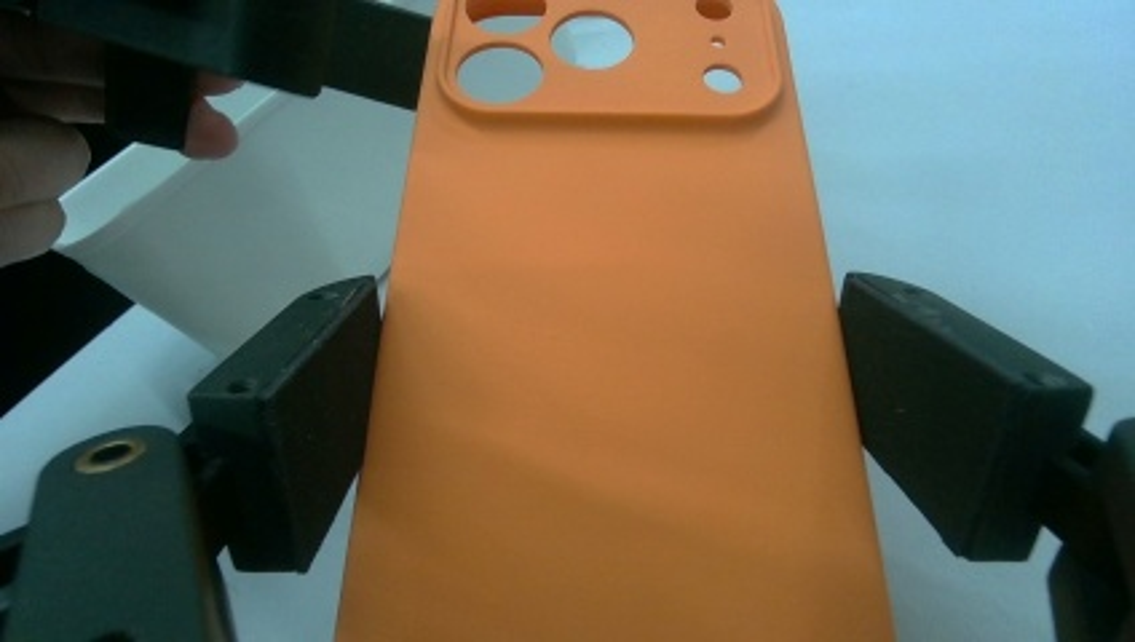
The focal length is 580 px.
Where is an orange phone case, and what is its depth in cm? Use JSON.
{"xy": [611, 490], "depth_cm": 7.6}
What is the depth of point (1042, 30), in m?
0.216
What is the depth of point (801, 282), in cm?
8.7
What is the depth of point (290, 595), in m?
0.184
